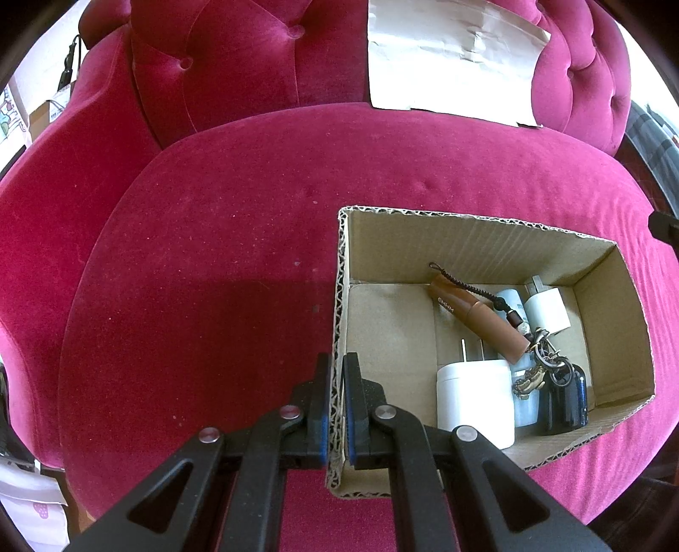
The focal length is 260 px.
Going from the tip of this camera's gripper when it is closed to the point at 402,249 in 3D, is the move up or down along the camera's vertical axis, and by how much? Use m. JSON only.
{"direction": "up", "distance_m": 0.063}

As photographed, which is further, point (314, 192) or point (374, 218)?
point (314, 192)

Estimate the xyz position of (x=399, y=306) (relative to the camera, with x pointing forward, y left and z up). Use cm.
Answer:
(18.9, -5.1, -1.1)

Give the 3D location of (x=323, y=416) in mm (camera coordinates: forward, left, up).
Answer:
(76, 3, -40)

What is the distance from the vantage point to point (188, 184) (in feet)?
1.07

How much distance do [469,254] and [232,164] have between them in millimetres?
341

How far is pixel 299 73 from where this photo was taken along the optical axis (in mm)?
368

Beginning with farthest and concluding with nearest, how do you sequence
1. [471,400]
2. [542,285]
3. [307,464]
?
[542,285] > [471,400] > [307,464]

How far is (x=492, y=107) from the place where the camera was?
0.32m

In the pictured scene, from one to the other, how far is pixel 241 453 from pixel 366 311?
143 mm

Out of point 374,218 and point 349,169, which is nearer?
point 374,218

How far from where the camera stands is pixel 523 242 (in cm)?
14.9

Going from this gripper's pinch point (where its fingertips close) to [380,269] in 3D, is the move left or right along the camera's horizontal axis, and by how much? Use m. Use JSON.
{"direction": "right", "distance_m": 0.036}

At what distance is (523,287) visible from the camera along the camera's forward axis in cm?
18.2

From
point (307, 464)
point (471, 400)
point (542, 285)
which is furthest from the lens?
point (542, 285)

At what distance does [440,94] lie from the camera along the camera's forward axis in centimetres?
34.2

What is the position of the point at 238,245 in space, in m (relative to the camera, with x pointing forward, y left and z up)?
(0.255, 0.097, 0.049)

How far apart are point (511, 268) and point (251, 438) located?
0.21 m

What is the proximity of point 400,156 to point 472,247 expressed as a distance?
0.694 feet

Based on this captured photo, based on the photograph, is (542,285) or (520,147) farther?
(520,147)

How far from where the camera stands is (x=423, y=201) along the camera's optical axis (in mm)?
264

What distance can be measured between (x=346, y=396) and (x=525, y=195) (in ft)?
1.16

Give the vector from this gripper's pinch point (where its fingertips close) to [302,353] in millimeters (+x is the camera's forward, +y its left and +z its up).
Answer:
(67, 23, -13)

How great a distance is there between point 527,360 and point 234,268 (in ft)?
0.86

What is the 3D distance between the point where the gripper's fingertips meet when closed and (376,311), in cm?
7.0

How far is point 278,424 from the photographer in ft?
0.23

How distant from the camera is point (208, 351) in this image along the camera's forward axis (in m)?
0.20
